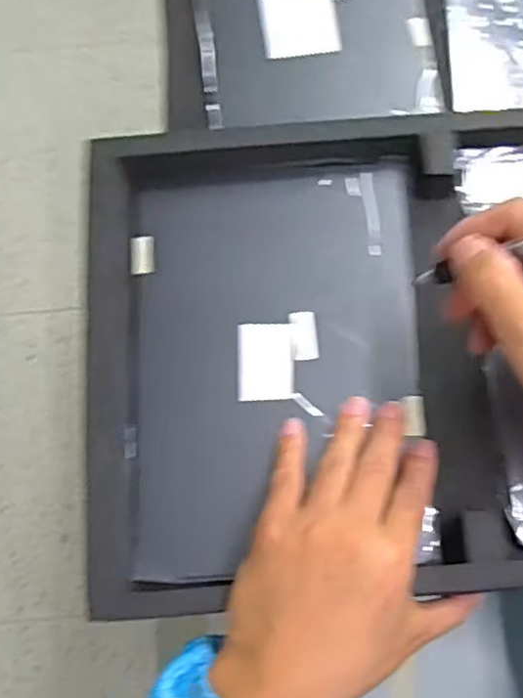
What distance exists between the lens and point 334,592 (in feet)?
0.918

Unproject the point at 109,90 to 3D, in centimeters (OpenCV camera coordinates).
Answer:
(-29.0, -49.2, 148.3)

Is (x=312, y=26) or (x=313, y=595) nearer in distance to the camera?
(x=313, y=595)

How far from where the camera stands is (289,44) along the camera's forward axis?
545 millimetres

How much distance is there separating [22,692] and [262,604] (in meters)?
0.955

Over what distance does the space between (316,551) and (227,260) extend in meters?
0.202

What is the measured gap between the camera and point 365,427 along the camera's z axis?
1.156 ft

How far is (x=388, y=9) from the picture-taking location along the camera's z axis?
54.8 centimetres

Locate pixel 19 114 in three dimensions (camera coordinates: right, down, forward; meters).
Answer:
(-0.468, -0.437, 1.478)

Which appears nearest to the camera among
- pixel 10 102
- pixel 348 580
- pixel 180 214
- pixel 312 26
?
pixel 348 580

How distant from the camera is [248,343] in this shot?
1.290ft

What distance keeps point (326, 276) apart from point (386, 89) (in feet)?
0.644

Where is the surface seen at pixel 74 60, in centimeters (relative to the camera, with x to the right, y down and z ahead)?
(-35.8, -54.8, 149.8)

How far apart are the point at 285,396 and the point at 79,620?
87.0 centimetres

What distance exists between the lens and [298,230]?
0.426 m

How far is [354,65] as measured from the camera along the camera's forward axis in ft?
1.769

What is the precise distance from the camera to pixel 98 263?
1.352 ft

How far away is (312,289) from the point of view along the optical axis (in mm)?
407

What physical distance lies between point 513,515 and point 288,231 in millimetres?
224

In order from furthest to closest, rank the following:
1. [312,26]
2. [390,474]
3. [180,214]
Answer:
1. [312,26]
2. [180,214]
3. [390,474]

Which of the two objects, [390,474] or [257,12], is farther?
[257,12]

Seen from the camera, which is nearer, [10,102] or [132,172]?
[132,172]

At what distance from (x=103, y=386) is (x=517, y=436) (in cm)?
24.3
